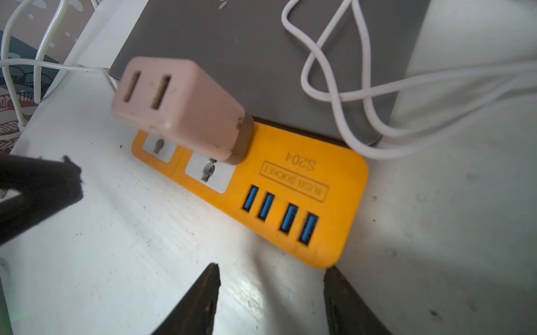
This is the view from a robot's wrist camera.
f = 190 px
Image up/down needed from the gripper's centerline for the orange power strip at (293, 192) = Up.
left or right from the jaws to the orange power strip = Right.
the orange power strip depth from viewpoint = 3.6 in.
